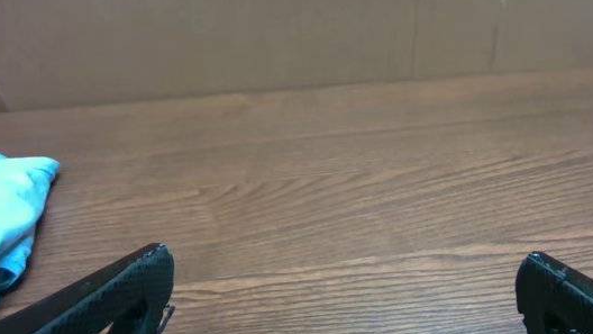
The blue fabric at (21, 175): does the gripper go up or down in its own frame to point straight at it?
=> You'd move down.
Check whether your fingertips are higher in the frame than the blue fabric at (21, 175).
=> No.
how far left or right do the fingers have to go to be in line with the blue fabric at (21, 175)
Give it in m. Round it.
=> 0.32 m to the left, roughly.
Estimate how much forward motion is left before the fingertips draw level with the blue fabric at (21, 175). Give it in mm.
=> 232 mm along the approach axis.
